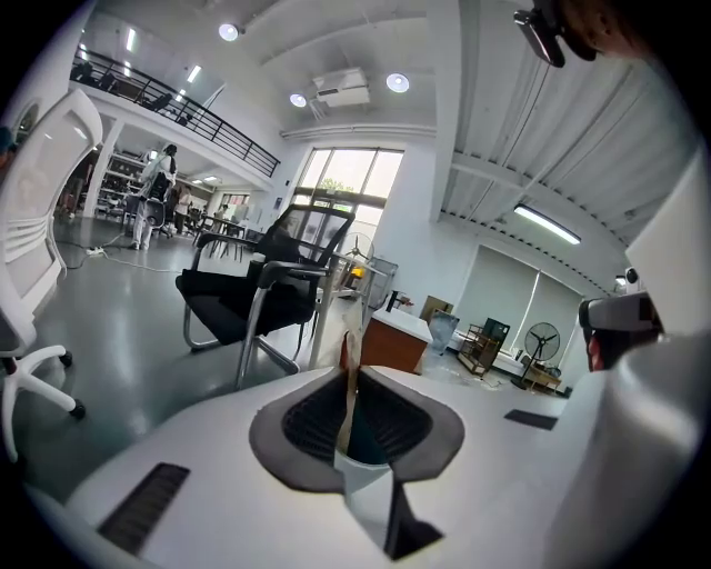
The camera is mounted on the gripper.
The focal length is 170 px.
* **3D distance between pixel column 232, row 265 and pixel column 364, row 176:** 13.1 ft.
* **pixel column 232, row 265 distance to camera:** 8.7 ft.
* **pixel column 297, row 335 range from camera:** 4.8 ft.
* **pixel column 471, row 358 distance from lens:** 9.0 ft.
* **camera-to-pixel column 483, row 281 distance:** 10.3 ft.
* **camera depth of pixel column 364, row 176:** 13.8 ft.
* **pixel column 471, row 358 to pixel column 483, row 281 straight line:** 5.4 ft.
